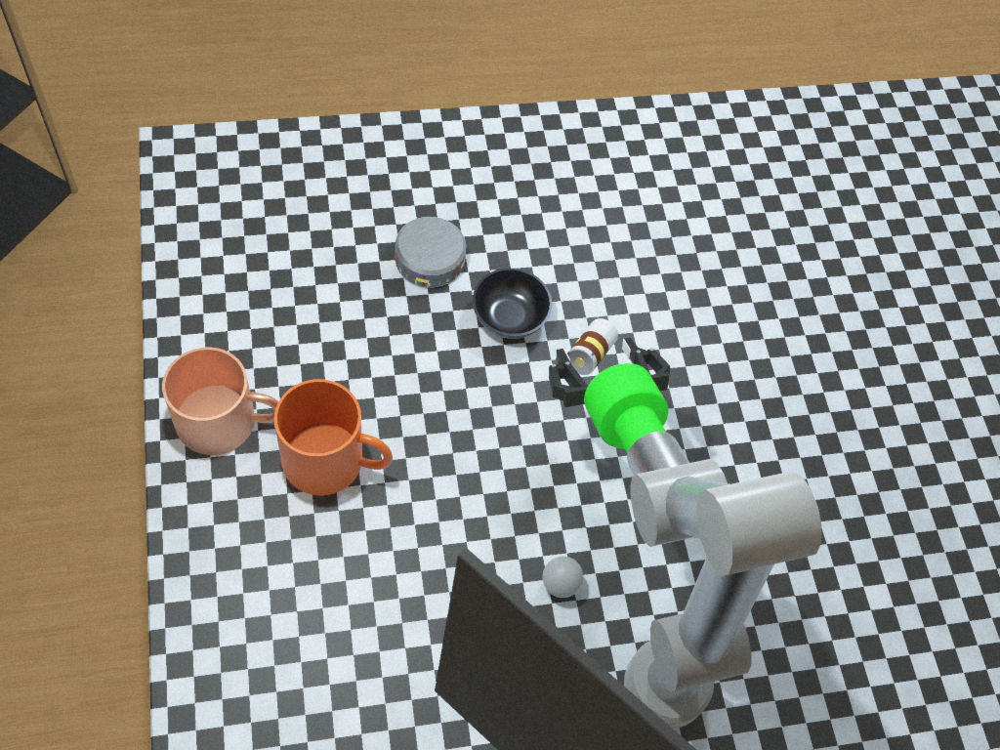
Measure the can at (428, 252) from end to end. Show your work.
Physical size ≈ 8.3 cm
Endpoints: (395, 252), (465, 252)
Size in pixels = 465 − 395 = 70 px
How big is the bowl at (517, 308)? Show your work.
Physical size ≈ 9.0 cm
Endpoints: (485, 276), (538, 329)
Size in pixels = √((538 − 485)² + (329 − 276)²) = 75 px
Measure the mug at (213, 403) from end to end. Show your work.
Physical size ≈ 11.4 cm
Endpoints: (173, 361), (246, 438)
Size in pixels = √((246 − 173)² + (438 − 361)²) = 106 px
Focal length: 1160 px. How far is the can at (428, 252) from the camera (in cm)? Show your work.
Distance from the camera = focal length × physical size ÷ size in pixels = 1160 × 8.3 ÷ 70 = 137.5 cm
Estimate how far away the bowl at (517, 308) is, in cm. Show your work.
Distance from the camera = focal length × physical size ÷ size in pixels = 1160 × 9.0 ÷ 75 = 139.2 cm
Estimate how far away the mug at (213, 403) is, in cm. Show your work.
Distance from the camera = focal length × physical size ÷ size in pixels = 1160 × 11.4 ÷ 106 = 124.8 cm
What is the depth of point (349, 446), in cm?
118.8
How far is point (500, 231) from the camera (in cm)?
145.0
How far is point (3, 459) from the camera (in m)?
2.029
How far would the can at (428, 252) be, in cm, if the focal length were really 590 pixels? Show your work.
Distance from the camera = focal length × physical size ÷ size in pixels = 590 × 8.3 ÷ 70 = 70.0 cm
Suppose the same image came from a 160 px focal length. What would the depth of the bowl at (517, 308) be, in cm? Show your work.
Distance from the camera = focal length × physical size ÷ size in pixels = 160 × 9.0 ÷ 75 = 19.2 cm
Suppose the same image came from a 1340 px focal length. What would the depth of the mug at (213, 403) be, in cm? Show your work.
Distance from the camera = focal length × physical size ÷ size in pixels = 1340 × 11.4 ÷ 106 = 144.1 cm
